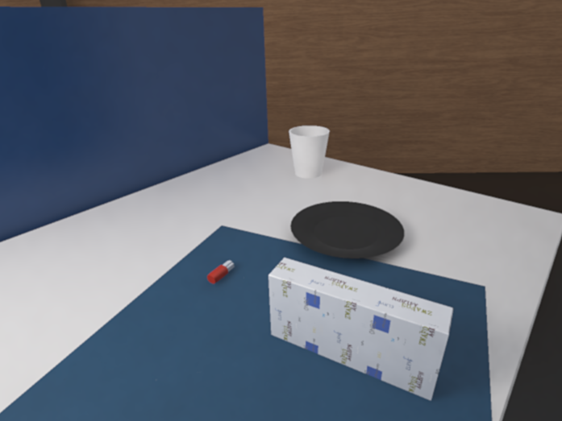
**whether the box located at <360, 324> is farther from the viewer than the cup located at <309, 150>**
nope

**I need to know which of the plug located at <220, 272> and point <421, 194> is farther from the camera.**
point <421, 194>

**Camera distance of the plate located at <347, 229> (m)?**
0.606 meters

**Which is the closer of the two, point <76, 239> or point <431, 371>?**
point <431, 371>

